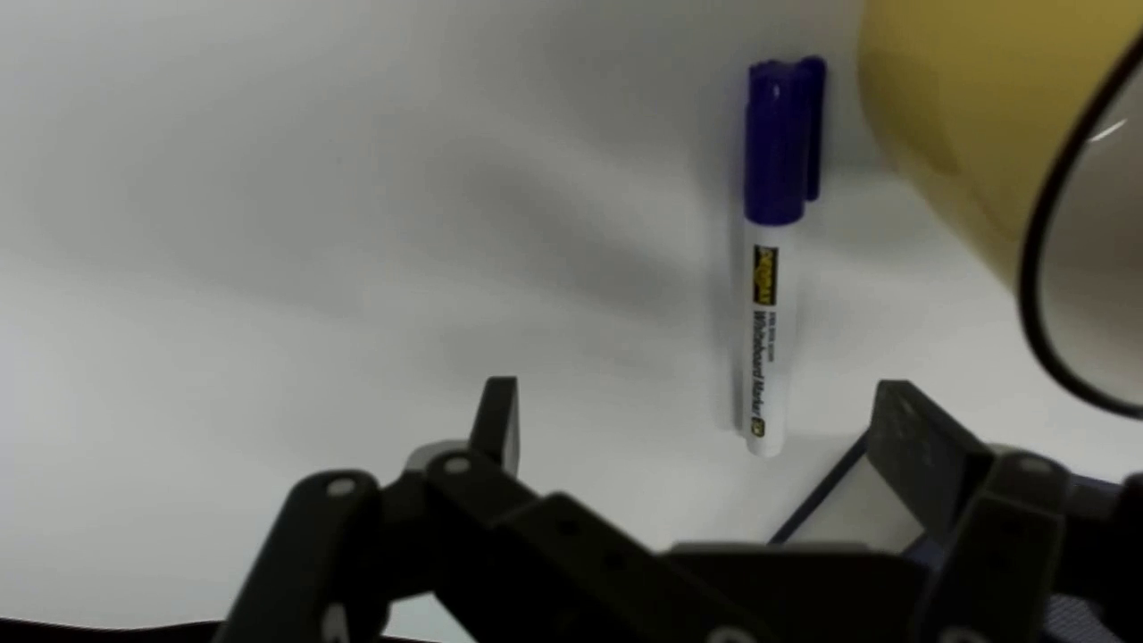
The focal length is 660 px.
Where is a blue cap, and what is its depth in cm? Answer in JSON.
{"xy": [788, 86], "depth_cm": 15.1}
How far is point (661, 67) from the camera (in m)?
0.159
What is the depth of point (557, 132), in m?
0.169
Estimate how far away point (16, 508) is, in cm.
26.0
